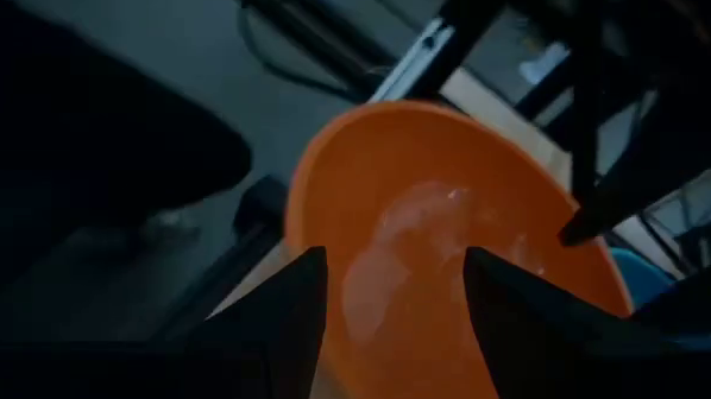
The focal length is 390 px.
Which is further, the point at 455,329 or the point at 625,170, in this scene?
the point at 455,329

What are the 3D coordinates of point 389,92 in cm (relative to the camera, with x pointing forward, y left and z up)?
(30.0, -2.6, 8.4)

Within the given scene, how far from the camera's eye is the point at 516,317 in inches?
3.02

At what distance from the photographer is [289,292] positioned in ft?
0.252

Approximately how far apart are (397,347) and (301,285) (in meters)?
0.176

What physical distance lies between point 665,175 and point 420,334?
6.37 inches

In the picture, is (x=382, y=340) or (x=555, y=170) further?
(x=555, y=170)

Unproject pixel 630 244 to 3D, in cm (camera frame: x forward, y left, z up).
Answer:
(40.2, -29.0, -4.7)

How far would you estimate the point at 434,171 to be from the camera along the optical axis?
0.919 ft

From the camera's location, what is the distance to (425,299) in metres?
0.259

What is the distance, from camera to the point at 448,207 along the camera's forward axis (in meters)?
0.287

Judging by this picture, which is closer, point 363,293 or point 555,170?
point 363,293

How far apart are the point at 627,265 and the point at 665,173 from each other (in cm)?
21.5

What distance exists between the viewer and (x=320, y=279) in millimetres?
94

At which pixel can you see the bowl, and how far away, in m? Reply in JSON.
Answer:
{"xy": [428, 194], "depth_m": 0.285}

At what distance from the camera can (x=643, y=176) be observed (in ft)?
0.453

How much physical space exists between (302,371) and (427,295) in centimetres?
19.1

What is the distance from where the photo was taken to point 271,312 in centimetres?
6.8
